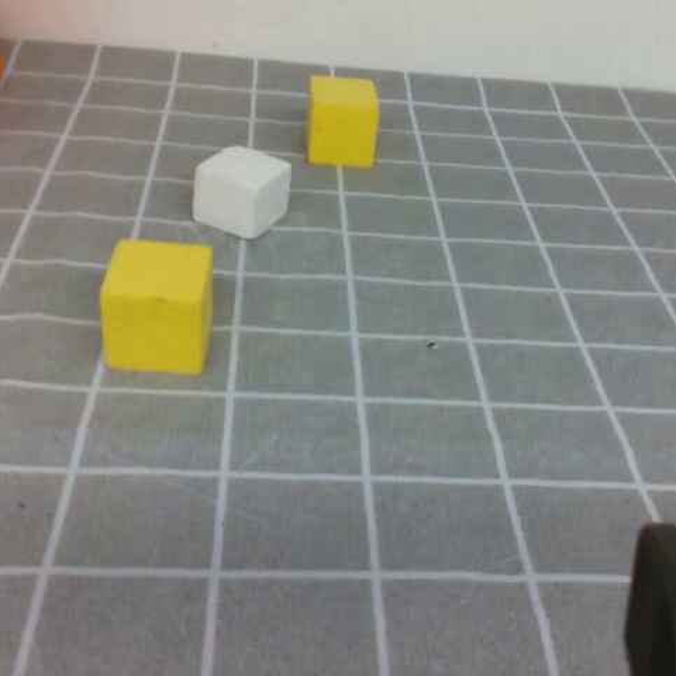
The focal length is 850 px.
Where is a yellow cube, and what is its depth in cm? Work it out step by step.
Position in the image: (157, 288)
Edge pixels: (151, 370), (160, 242)
Apparent span = sqrt((160 - 151)^2 + (370 - 242)^2) = 128 px
Real span: about 4.9 cm
Distance from the camera = focal length * real span / apparent span = 850 * 4.9 / 128 = 32.5 cm
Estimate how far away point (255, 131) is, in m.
0.490
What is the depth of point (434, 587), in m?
0.266
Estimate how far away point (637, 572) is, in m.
0.115
